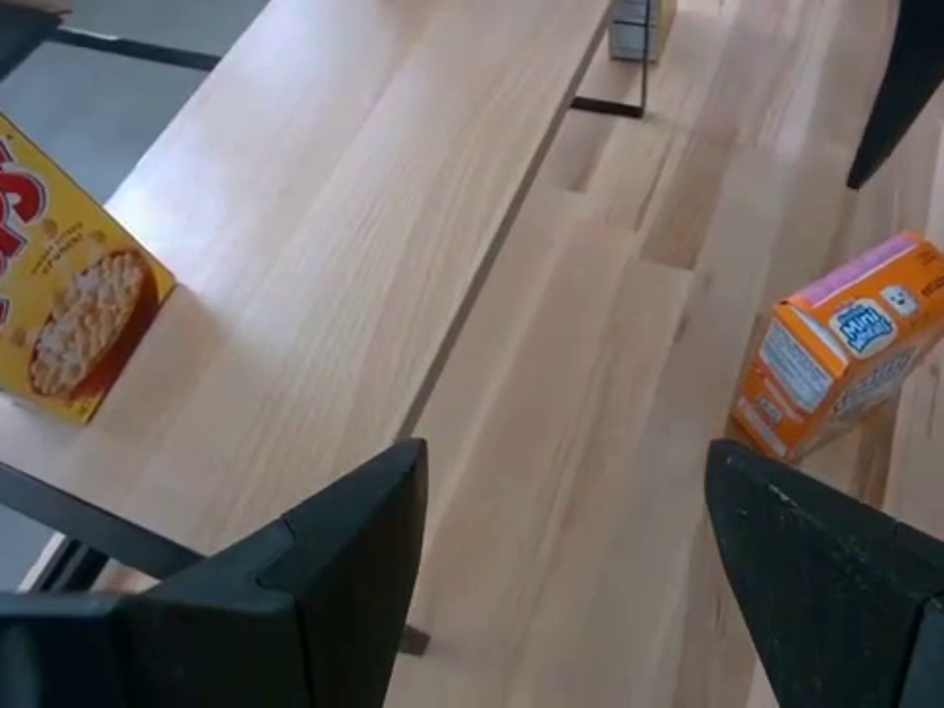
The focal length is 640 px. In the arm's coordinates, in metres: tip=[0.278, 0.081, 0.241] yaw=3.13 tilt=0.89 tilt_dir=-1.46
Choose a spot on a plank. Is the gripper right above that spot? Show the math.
Plank: at (319, 195)
Going straight down, the gripper lands at: (614, 644)
Gap right in the picture ≈ -0.116 m
Gap up in the picture ≈ 0.174 m
Picture right, in the arm's axes = (cos(yaw), sin(yaw)) = (cos(3.13), sin(3.13)) = (-1.000, 0.012)
Picture up, in the arm's axes = (-sin(yaw), cos(yaw)) = (-0.012, -1.000)
Move = gap right · picture right + gap up · picture up = -0.116 · (-1.000, 0.012) + 0.174 · (-0.012, -1.000) = (0.114, -0.175) m
New position = tip + move = (0.278, 0.081) + (0.114, -0.175) = (0.392, -0.094) m
Length of the move = √(0.114² + (-0.175)²) = 0.209 m
Lined up (within 0.02 m)? 0.209 ≥ 0.02, so no
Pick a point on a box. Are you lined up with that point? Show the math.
Box: at (26, 288)
Going straight down, the gripper lands at: (614, 644)
Gap right in the picture ≈ -0.188 m
Gap up in the picture ≈ 0.093 m
Picture right, in the arm's axes = (cos(yaw), sin(yaw)) = (cos(3.13), sin(3.13)) = (-1.000, 0.012)
Picture up, in the arm's axes = (-sin(yaw), cos(yaw)) = (-0.012, -1.000)
Move = gap right · picture right + gap up · picture up = -0.188 · (-1.000, 0.012) + 0.093 · (-0.012, -1.000) = (0.187, -0.095) m
New position = tip + move = (0.278, 0.081) + (0.187, -0.095) = (0.465, -0.014) m
Length of the move = √(0.187² + (-0.095)²) = 0.210 m
Lined up (within 0.02 m)? 0.210 ≥ 0.02, so no
